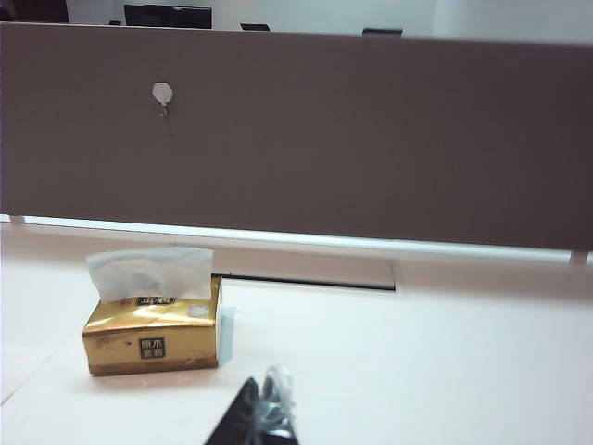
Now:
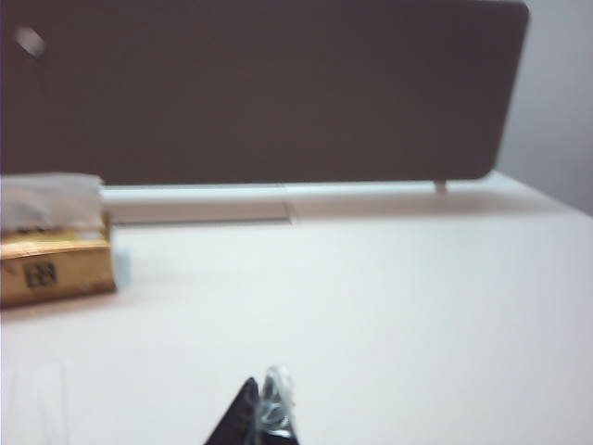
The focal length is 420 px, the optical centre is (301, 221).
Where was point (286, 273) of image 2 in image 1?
[388, 368]
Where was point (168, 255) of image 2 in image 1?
[269, 323]
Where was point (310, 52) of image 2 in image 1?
[437, 108]
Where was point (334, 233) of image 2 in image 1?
[446, 314]
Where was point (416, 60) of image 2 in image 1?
[565, 118]
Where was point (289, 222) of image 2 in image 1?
[394, 290]
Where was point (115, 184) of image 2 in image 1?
[229, 229]
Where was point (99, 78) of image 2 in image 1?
[223, 132]
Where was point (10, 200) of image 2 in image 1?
[133, 271]
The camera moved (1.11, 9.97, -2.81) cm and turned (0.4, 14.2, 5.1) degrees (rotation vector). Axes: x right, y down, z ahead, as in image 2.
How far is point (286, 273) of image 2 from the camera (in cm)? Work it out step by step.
In image 1: (388, 368)
Lens distortion: small
With the camera's turn undone = (388, 368) rotated by (-0.4, -14.2, -5.1) degrees = (295, 364)
Disparity in y = 364 - 273 = 91 px
Pixels from centre = 364 - 221 = 143 px
Depth = (focal length * move down - pixels from centre * move ahead) / disparity = (420 * 9.97 - 143 * (-2.81)) / 91 = (4187.4 - (-401.83)) / 91 = 4589.23 / 91 = 50.4 cm
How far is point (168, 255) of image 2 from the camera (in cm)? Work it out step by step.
In image 1: (269, 323)
Lens distortion: small
With the camera's turn undone = (269, 323) rotated by (-0.4, -14.2, -5.1) degrees = (170, 339)
Disparity in y = 339 - 255 = 84 px
Pixels from centre = 339 - 221 = 118 px
Depth = (focal length * move down - pixels from centre * move ahead) / disparity = (420 * 9.97 - 118 * (-2.81)) / 84 = (4187.4 - (-331.58)) / 84 = 4518.98 / 84 = 53.8 cm
